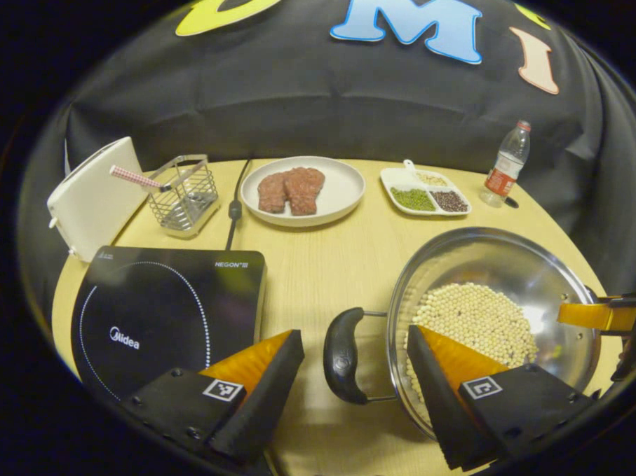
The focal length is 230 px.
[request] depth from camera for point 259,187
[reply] 37 centimeters
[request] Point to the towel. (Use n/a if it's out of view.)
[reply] n/a
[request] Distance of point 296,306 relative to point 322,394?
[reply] 11 centimeters
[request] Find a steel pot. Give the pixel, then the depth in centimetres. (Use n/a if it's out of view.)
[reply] 519,268, 18 centimeters
